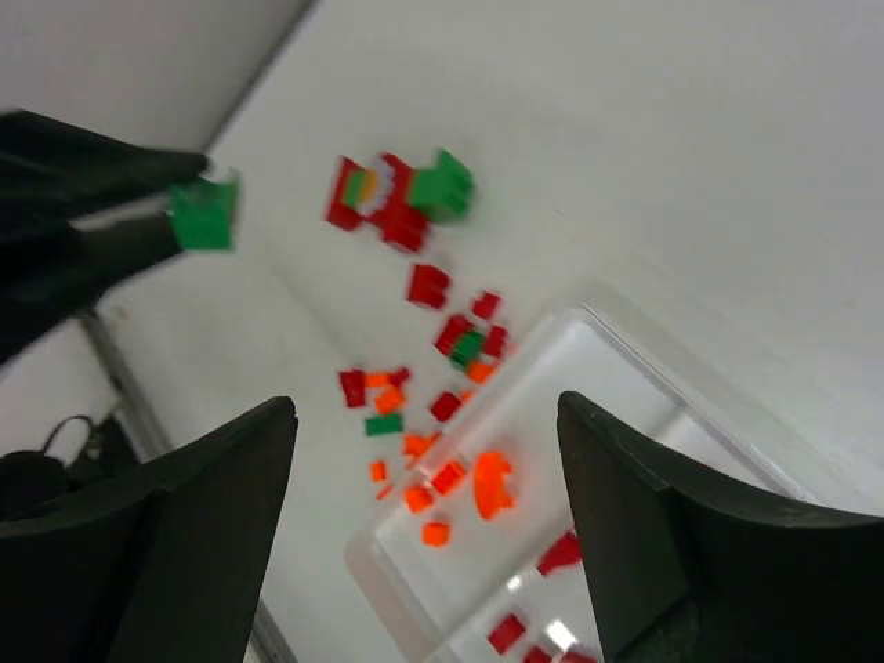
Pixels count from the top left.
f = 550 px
The camera's distance to the small red lego at (511,629) comes out to 37.4 cm.
The approach depth from the fingertips to the small green lego at (388,424) is about 15.5 cm.
To grasp the small red lego at (511,629), the jaws have to slide right.
